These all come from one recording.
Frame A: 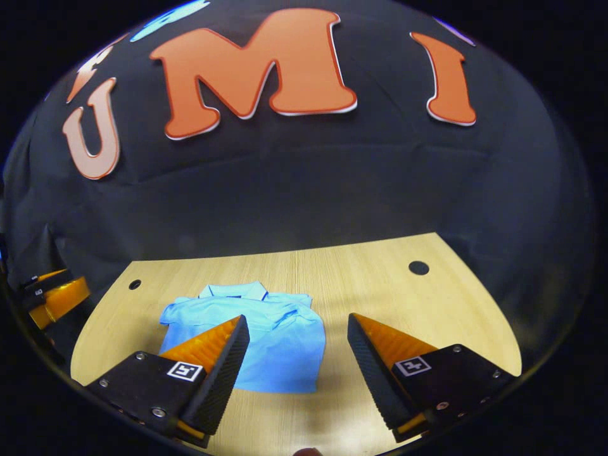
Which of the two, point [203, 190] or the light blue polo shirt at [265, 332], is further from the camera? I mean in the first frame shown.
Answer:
Point [203, 190] is the more distant one.
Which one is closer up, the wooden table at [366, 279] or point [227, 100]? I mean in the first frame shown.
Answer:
It looks like point [227, 100] is nearer.
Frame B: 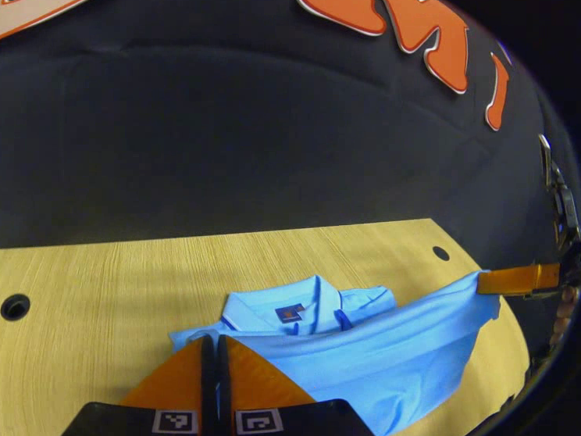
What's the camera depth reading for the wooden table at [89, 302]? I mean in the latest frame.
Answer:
It's roughly 8.7 inches from the lens.
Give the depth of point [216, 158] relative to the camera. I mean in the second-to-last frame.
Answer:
It's roughly 13.7 inches from the lens.
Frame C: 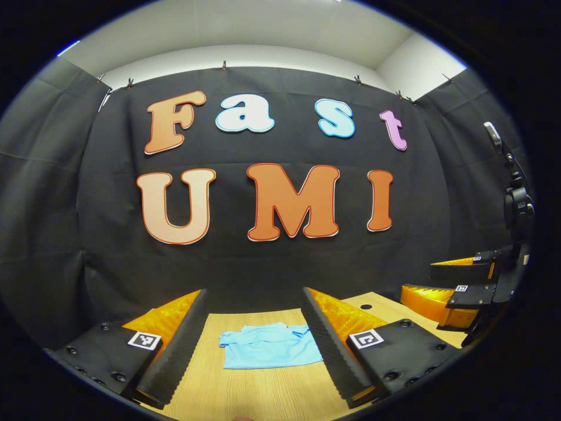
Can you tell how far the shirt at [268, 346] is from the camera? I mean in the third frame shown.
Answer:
Close to 17.4 inches.
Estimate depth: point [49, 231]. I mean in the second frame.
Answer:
Around 9.9 inches.
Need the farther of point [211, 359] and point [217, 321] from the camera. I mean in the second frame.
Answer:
Point [217, 321] is deeper.
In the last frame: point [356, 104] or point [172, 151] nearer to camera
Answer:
Looks like point [172, 151].
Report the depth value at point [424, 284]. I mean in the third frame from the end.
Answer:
The depth is 14.4 inches.
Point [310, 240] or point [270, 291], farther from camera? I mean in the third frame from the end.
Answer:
That would be point [310, 240].
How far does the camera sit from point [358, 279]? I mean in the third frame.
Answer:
Close to 28.6 inches.
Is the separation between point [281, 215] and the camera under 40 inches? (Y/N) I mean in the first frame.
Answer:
Y
